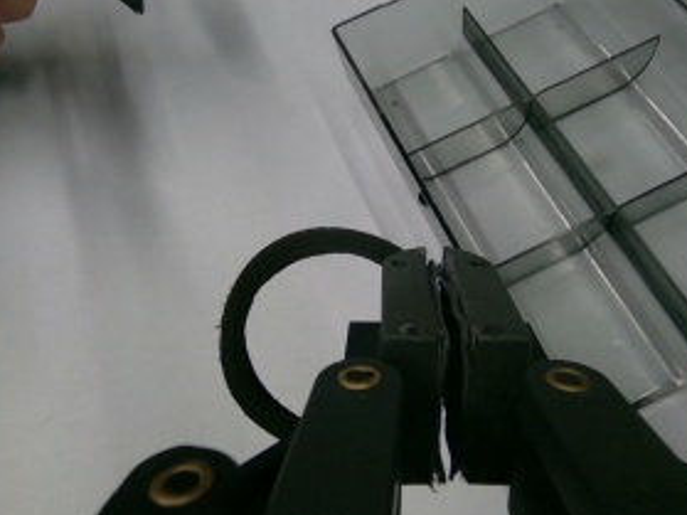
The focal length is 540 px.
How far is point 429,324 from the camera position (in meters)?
0.077

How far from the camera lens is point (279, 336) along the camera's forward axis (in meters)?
0.226

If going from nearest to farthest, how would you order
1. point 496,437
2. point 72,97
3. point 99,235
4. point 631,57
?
1. point 496,437
2. point 631,57
3. point 99,235
4. point 72,97

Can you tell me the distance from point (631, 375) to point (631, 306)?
0.026 m

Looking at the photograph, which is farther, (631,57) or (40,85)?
(40,85)

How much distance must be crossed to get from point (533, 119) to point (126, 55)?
236 millimetres

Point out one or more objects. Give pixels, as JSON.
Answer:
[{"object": "ring", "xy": [264, 314]}]

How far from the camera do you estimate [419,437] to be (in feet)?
0.248

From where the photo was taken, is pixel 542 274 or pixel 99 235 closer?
pixel 542 274

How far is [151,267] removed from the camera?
0.256 meters

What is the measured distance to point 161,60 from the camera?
0.310 meters

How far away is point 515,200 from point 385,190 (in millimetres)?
58

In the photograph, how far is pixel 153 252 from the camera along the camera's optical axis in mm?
259

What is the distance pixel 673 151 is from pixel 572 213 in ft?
0.168

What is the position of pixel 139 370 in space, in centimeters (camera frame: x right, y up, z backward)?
(-8.7, -4.9, -23.6)

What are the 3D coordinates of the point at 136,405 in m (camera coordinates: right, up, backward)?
(-0.086, -0.062, -0.230)

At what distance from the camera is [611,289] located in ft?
0.651

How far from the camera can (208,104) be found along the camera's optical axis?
0.945 ft
